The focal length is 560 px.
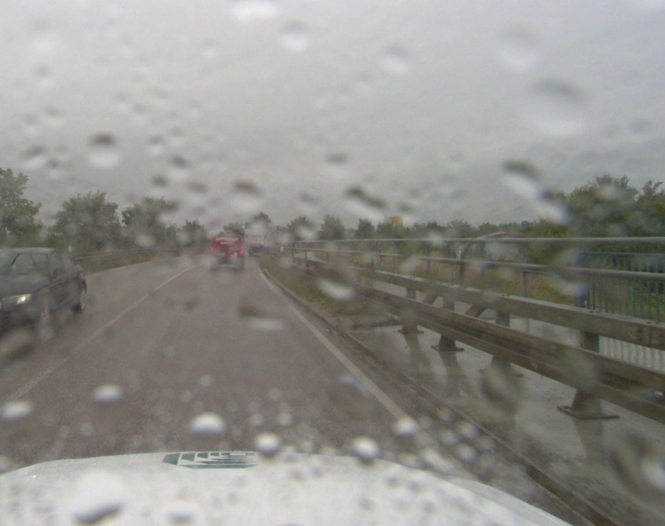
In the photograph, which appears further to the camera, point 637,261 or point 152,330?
point 637,261

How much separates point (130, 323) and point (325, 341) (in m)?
3.85

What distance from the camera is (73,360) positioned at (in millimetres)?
6884

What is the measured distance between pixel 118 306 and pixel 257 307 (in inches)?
130

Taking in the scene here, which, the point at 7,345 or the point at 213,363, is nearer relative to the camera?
the point at 213,363

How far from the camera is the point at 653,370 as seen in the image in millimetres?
4036

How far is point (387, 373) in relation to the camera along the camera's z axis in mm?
6847

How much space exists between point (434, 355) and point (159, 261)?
38.1 m

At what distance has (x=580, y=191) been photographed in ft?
174

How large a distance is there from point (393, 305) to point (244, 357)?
104 inches

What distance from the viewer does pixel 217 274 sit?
2656 centimetres

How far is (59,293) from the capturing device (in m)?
9.40

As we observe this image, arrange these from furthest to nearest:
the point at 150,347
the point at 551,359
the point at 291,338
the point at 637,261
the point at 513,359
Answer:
1. the point at 637,261
2. the point at 291,338
3. the point at 150,347
4. the point at 513,359
5. the point at 551,359

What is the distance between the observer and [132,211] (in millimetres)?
54792

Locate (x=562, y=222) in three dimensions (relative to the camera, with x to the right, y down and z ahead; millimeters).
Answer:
(18301, -3508, 53047)

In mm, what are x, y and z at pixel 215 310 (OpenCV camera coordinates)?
(-2770, 1083, 12748)

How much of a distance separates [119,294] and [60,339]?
25.7 feet

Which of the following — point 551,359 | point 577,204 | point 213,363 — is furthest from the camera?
point 577,204

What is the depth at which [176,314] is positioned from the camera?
11.7m

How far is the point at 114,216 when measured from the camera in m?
40.2

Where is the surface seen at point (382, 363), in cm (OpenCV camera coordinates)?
(51, 119, 714)

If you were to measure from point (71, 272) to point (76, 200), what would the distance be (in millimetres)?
32833

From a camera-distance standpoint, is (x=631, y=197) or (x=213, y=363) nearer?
(x=213, y=363)
